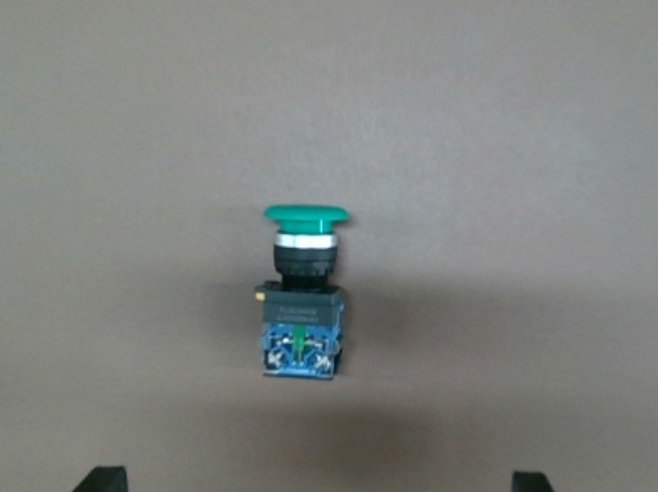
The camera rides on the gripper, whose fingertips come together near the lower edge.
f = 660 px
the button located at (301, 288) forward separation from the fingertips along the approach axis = 13 centimeters
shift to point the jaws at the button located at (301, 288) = left by 2 centimeters / up by 3 centimeters
